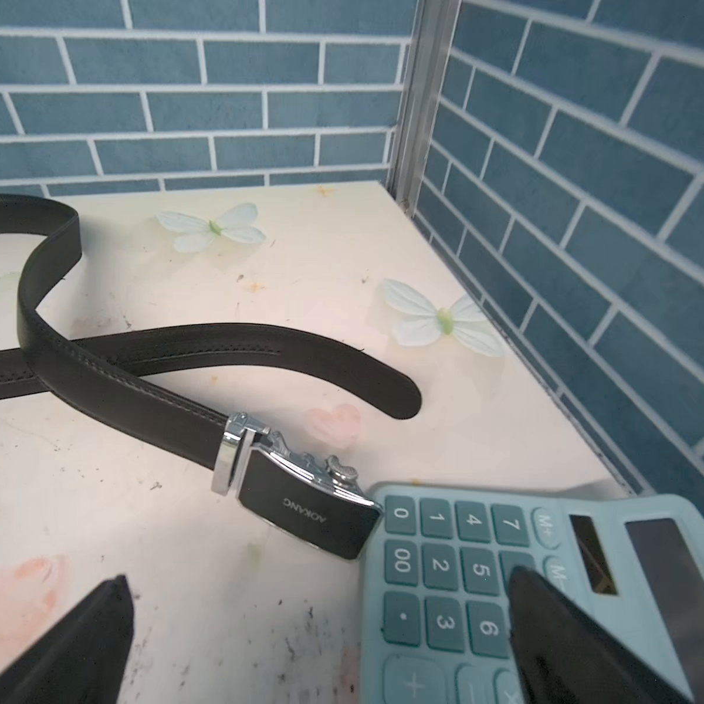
Q: Find the distance between the calculator @ [442, 548] and the camera. (Unit: millimetres) No need to be exact.
A: 188 mm
Q: How far forward must the end effector still travel before its fingertips draw even with the belt @ [166, 350] (millimetres)? No need to be exact.
A: 178 mm
Q: Give me the side offset to the calculator @ [442, 548], measured from the fingertips. (Unit: millimetres) No need to be exact.
A: right by 65 mm
